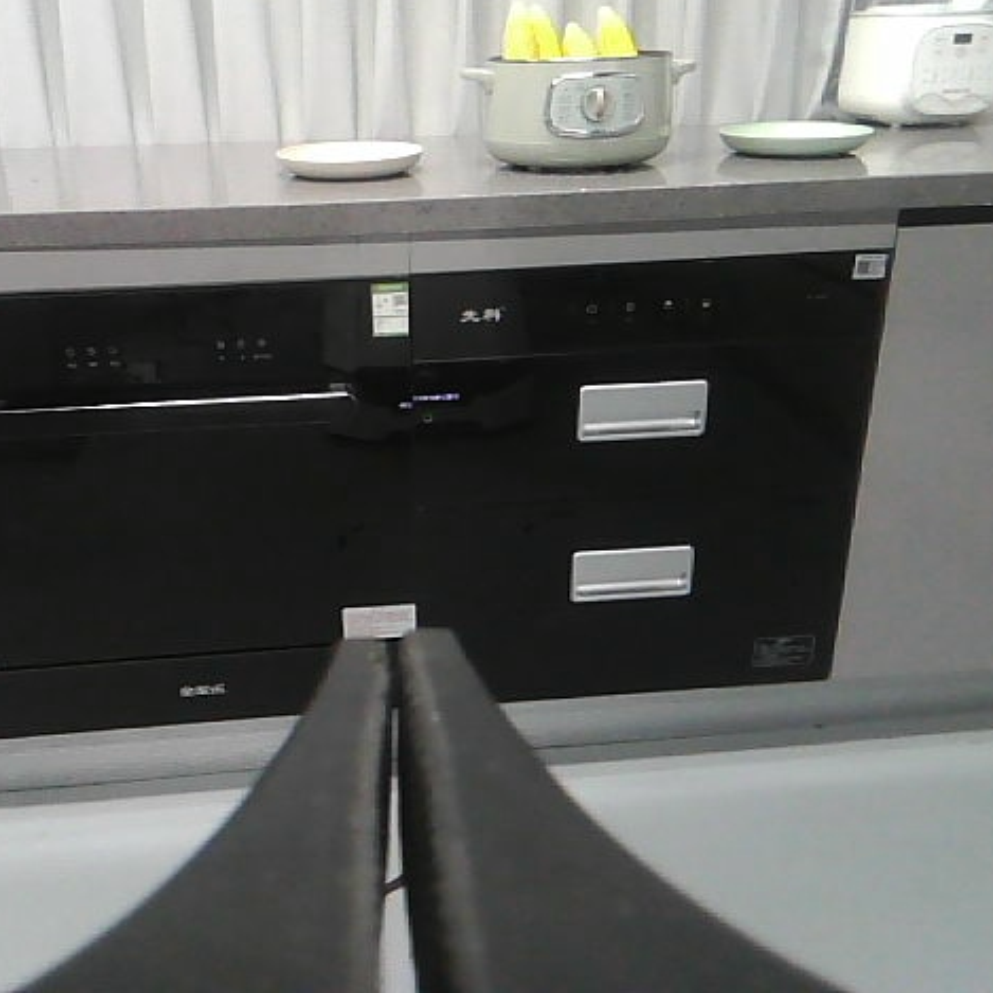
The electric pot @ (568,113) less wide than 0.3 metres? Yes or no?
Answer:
yes
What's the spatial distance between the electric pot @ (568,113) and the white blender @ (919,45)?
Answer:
approx. 0.69 metres
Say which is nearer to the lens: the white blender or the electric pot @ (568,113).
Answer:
the electric pot
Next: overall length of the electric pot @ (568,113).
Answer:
approx. 0.23 metres
